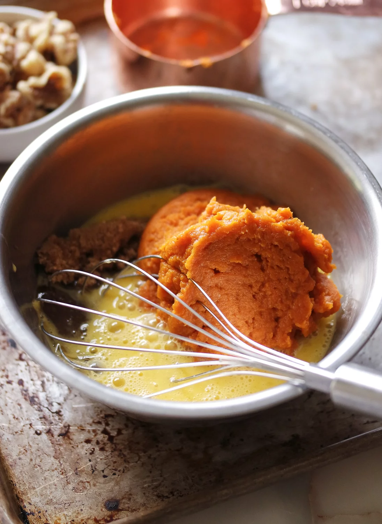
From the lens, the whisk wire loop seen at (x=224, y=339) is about 14 inches away.
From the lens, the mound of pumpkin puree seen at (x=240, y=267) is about 15 inches away.
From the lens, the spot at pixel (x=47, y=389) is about 15 inches away.
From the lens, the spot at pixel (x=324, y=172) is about 16 inches away.
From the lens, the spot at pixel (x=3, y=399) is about 15 inches away.
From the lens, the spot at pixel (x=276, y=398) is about 13 inches away.
